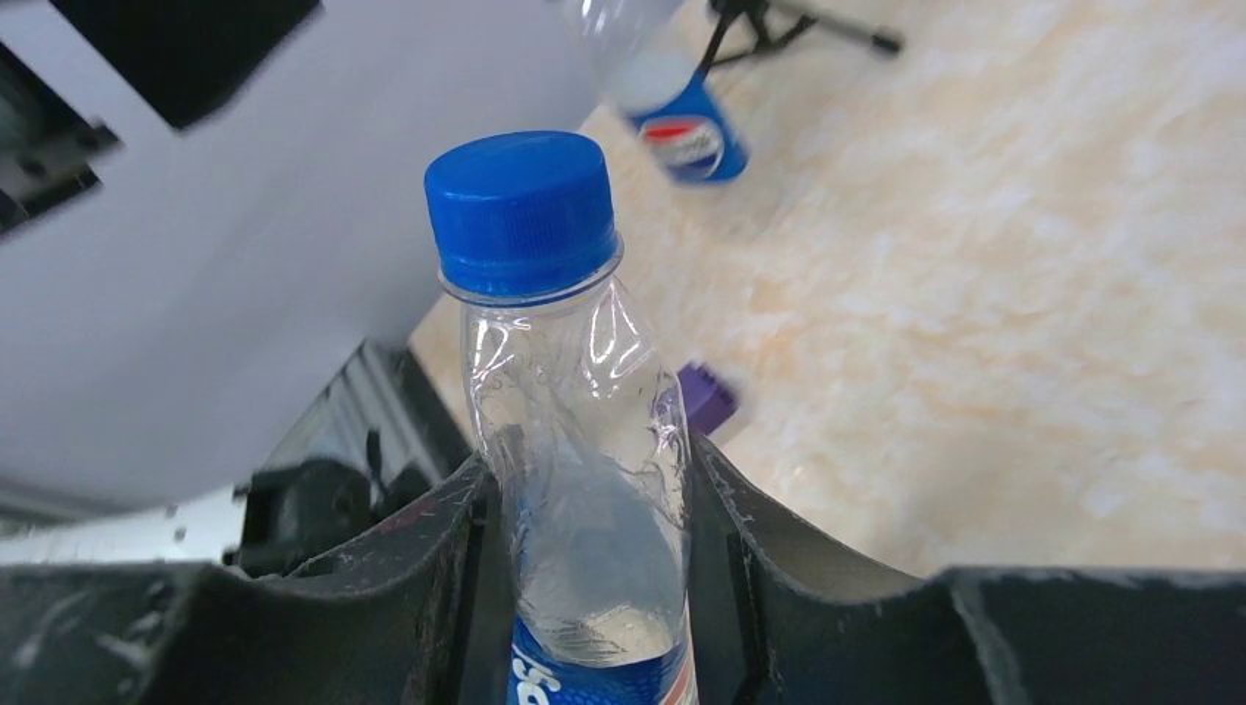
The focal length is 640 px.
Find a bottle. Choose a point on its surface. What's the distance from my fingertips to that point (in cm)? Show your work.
Where the fingertips would meet: at (606, 444), depth ≈ 14.9 cm
Bottle: at (651, 81), depth ≈ 35.1 cm
Ahead = object depth − fingertip depth = 35.1 − 14.9 = 20.2 cm
Right of the fingertips ≈ 2.0 cm
Down from the fingertips ≈ -17.3 cm
Total distance = √(ahead² + right² + down²) = √(20.2² + 2.0² + (-17.3)²) = 26.7 cm
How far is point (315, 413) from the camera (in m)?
0.705
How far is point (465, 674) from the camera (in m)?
0.077
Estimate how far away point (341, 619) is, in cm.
4.3
